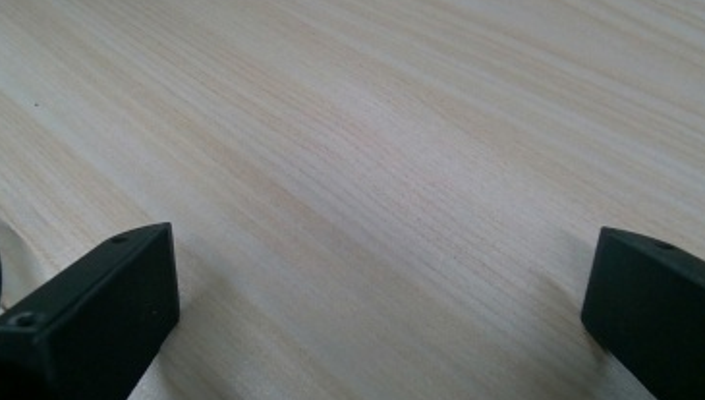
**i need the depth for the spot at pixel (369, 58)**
Along the camera's viewing axis, the spot at pixel (369, 58) is 0.134 m out.

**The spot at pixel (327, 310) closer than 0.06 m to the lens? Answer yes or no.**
no

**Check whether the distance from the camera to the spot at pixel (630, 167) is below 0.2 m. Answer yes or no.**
yes

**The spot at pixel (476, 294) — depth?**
From the lens, the spot at pixel (476, 294) is about 0.101 m away.

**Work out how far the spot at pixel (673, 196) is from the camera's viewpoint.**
Along the camera's viewing axis, the spot at pixel (673, 196) is 0.116 m out.

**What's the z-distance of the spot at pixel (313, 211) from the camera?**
The spot at pixel (313, 211) has a depth from the camera of 0.109 m.

